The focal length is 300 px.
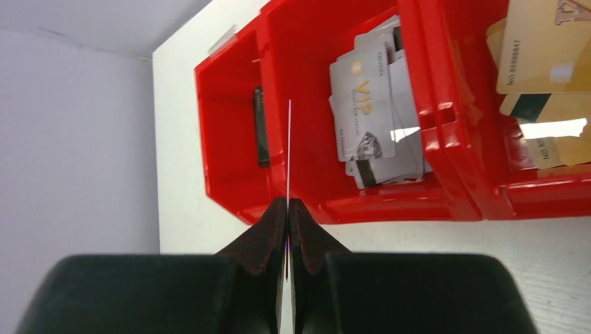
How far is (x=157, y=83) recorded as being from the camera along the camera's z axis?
2.064ft

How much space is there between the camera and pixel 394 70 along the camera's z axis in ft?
0.72

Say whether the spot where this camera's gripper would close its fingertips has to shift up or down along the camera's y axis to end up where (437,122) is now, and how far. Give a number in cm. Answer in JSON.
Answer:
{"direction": "up", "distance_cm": 4.0}

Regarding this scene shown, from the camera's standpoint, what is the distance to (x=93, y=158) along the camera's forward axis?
0.61 metres

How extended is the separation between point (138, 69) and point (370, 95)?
0.62 meters

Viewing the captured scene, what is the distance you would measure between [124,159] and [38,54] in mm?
241

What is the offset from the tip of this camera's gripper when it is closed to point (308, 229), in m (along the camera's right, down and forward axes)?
(0.008, 0.002, -0.050)

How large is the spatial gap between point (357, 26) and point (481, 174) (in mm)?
171

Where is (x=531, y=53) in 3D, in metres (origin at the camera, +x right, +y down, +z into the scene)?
(0.131, -0.062, 0.164)

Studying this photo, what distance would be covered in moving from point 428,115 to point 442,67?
0.90 inches

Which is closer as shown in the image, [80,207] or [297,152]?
[297,152]

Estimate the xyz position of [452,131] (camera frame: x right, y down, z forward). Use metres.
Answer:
(0.075, -0.016, 0.141)

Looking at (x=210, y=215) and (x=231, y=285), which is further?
(x=210, y=215)

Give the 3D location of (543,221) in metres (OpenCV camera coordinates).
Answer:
(0.148, 0.033, 0.176)

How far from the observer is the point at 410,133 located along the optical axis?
0.704ft

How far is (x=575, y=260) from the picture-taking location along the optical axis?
167mm

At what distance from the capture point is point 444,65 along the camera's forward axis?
142 millimetres

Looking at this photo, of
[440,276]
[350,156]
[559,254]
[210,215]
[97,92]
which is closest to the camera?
[440,276]

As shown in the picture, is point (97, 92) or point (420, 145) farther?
point (97, 92)

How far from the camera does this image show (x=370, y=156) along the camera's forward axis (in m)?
0.24

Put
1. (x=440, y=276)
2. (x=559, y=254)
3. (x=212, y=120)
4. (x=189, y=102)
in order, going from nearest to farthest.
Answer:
(x=440, y=276), (x=559, y=254), (x=212, y=120), (x=189, y=102)

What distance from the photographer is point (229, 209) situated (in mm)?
322

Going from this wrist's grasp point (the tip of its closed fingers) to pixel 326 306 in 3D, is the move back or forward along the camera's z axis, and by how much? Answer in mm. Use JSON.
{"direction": "back", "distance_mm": 115}

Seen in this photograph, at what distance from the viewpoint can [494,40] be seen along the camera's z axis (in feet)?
0.59

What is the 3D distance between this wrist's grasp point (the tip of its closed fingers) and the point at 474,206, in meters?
0.10

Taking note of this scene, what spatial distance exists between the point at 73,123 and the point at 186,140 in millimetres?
255

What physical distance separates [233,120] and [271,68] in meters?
0.12
